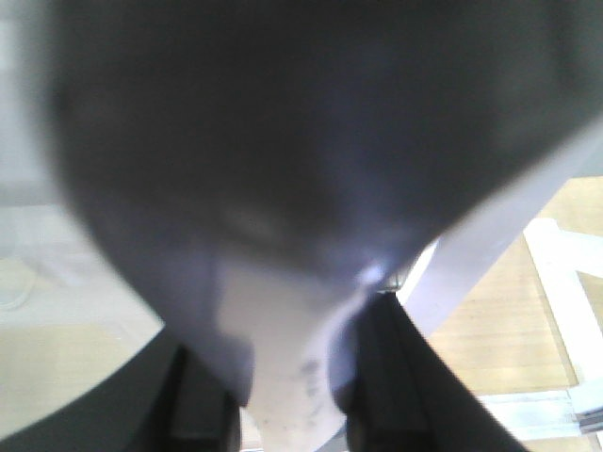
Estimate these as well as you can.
Input: Give me the range from the camera to pixel (317, 193).
1) 13.2cm
2) 8.4cm
Output: 1) 13.2cm
Input: Estimate how far from the lens pixel (131, 204) is.
1) 7.4cm
2) 14.2cm
Output: 2) 14.2cm
Input: What's the 3D distance pixel (317, 193) to pixel (131, 204)?
1) 2.9cm
2) 0.7cm
3) 1.5cm
4) 5.7cm
Output: 4) 5.7cm
Input: Checking: how far is pixel (576, 42) from my camera right now?
1) 12.2cm
2) 3.8cm
3) 5.6cm
4) 8.3cm
Output: 1) 12.2cm
